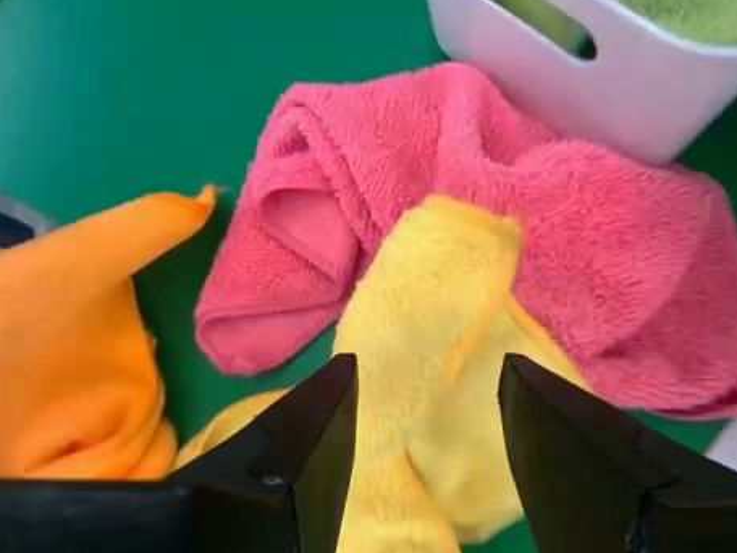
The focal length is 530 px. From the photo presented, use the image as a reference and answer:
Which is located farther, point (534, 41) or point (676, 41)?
point (534, 41)

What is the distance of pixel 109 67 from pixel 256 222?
13.0cm

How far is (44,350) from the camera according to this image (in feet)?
0.575

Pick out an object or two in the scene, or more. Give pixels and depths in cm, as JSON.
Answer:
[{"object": "pink towel", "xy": [603, 217], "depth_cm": 17.3}, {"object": "yellow towel", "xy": [429, 298], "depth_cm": 13.6}, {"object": "orange towel", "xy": [5, 346], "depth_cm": 16.0}]

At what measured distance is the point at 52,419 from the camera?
0.187 meters

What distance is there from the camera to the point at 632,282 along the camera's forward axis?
0.562 feet

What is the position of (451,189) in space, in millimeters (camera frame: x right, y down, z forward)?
(28, -29, 175)

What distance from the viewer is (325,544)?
0.076 meters

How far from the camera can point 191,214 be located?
193 millimetres

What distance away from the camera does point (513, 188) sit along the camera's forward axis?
163 millimetres

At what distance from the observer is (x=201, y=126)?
247 mm

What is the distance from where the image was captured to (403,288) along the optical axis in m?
0.138

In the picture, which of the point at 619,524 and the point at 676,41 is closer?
the point at 619,524

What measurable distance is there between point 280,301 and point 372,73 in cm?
11.4

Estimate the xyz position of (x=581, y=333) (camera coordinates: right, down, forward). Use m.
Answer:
(0.067, 0.018, 0.165)

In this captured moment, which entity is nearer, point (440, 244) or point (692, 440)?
point (440, 244)

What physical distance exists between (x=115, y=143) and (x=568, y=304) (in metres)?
0.217

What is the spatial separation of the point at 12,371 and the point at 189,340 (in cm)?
6.6
